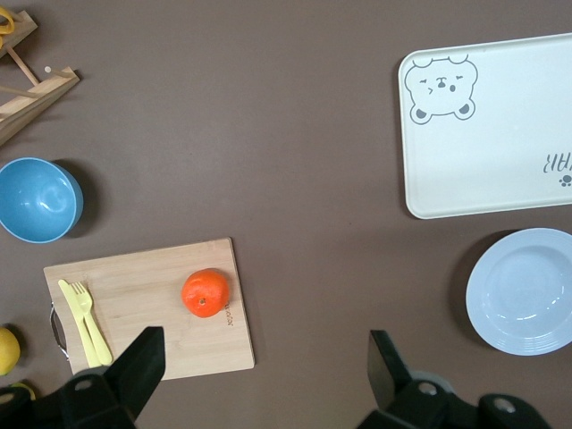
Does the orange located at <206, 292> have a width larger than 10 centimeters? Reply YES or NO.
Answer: NO
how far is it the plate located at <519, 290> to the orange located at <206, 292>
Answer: 52.8 centimeters
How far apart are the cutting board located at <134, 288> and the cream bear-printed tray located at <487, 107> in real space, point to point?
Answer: 65.6 centimeters
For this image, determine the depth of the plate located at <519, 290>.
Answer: 59.1 centimeters
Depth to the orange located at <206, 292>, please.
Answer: 53.3 centimeters
